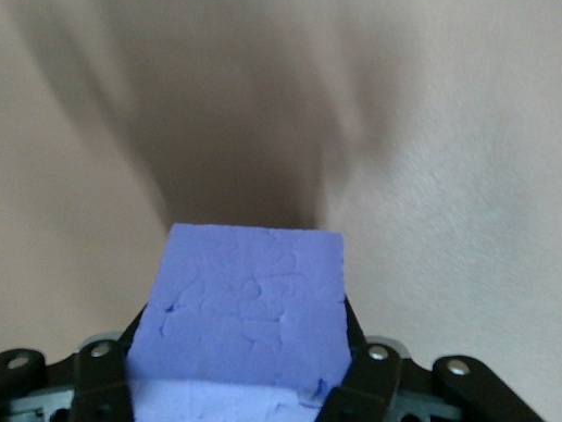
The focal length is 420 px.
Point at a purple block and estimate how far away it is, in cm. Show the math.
Position in the image: (246, 307)
Edges: (150, 297), (345, 314)
Apparent span = √((345 - 150)² + (314 - 297)²) = 196 px
Physical span ≈ 5.7 cm
Depth = focal length · physical span / apparent span = 420 · 5.7 / 196 = 12.2 cm
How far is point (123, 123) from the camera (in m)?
0.177
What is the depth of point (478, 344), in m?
0.200
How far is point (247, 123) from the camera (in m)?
0.169
